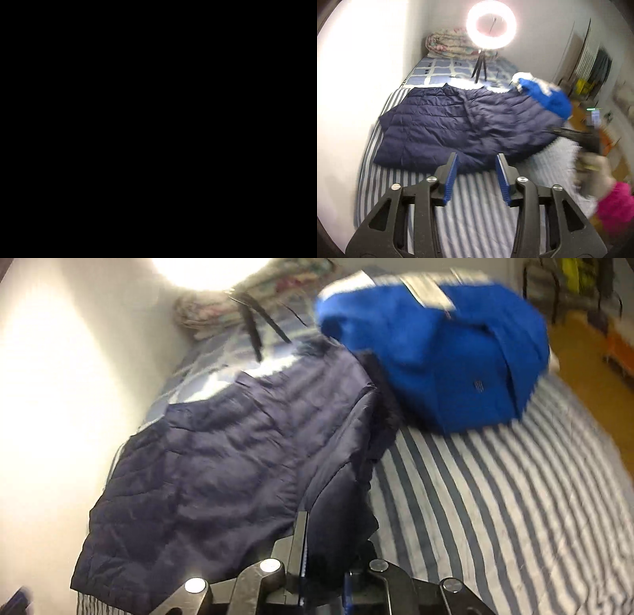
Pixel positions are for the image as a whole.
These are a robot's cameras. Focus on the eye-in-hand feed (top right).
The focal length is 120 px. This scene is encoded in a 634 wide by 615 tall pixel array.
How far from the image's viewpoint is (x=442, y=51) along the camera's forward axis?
923mm

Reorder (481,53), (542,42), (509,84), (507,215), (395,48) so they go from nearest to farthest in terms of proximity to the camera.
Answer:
(507,215) → (395,48) → (481,53) → (509,84) → (542,42)

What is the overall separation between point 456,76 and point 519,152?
62.7 centimetres

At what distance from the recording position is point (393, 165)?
0.765 feet

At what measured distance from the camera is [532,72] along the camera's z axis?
1.69 meters

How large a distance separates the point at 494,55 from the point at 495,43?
0.56 meters

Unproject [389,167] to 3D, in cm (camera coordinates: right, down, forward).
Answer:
(-21.4, 10.3, 23.1)

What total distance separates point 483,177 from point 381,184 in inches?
10.11

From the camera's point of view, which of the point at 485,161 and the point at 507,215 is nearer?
the point at 507,215

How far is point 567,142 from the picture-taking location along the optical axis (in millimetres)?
462

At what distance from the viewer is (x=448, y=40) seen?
2.845 feet

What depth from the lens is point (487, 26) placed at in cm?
46.7

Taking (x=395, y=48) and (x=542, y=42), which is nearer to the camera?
(x=395, y=48)

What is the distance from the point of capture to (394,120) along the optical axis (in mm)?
315

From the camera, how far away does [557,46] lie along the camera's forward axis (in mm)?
1406

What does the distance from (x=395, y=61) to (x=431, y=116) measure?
372 mm

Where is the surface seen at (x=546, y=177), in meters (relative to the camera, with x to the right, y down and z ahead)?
(0.228, 0.168, 0.316)
